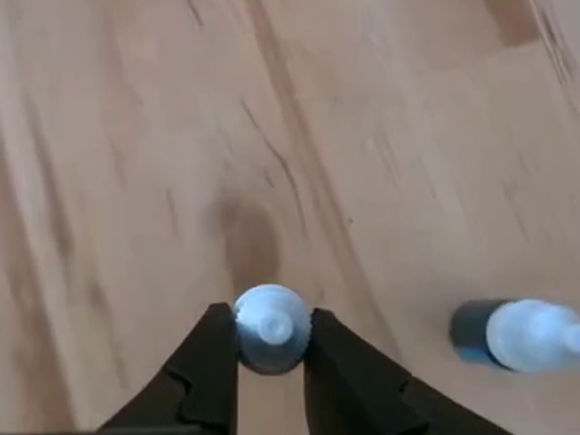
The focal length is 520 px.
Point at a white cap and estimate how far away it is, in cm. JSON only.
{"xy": [270, 307], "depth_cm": 10.4}
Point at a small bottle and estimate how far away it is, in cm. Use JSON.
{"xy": [525, 335], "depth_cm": 11.4}
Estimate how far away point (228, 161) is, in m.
0.161
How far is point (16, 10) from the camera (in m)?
0.169
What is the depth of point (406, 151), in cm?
16.0
